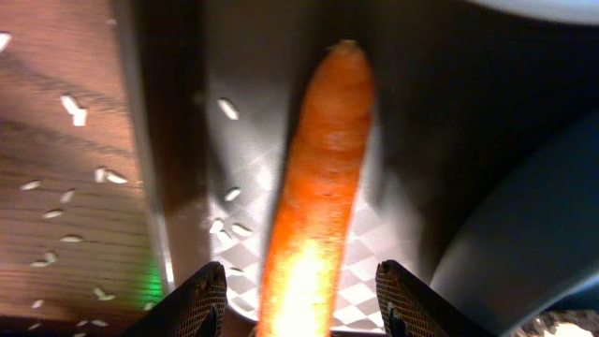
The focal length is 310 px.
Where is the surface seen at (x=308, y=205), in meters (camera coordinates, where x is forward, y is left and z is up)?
(0.085, -0.002, -0.010)

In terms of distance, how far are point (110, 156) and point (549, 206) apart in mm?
121

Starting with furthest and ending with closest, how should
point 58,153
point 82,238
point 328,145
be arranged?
point 82,238, point 58,153, point 328,145

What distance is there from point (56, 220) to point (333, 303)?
0.11 metres

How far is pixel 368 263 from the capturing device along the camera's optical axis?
0.12 meters

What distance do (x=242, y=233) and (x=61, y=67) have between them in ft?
0.25

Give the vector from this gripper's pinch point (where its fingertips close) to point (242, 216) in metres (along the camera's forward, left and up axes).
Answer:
(0.015, 0.020, 0.016)

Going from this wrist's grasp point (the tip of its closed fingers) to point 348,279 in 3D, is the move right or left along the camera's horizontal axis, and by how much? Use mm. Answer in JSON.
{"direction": "right", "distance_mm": 21}

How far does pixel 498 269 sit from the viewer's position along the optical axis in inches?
2.72

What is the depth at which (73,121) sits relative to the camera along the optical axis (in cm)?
9.1

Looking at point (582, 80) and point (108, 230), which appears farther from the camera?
point (108, 230)

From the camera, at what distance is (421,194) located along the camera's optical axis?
0.341 ft

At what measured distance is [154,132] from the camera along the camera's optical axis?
92mm

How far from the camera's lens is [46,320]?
0.498 feet

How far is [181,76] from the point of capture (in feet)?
0.27

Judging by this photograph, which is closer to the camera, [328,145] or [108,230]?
[328,145]

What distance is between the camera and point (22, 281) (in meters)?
0.13

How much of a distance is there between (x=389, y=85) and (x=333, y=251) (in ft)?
0.17

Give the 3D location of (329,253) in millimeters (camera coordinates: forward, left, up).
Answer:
(92, -8, -26)

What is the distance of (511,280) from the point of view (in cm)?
6.5

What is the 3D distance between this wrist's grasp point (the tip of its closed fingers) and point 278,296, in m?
0.01

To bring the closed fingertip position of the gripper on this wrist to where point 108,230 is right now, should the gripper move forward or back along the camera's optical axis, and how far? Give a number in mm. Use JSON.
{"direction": "forward", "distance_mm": 22}

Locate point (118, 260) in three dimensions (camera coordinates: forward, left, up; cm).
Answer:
(12.7, 7.7, -3.9)

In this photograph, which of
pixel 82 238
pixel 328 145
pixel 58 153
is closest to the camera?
pixel 328 145

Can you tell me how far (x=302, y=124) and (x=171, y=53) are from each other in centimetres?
3.9

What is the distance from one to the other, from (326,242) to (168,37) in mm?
70

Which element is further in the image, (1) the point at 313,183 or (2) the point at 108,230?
(2) the point at 108,230
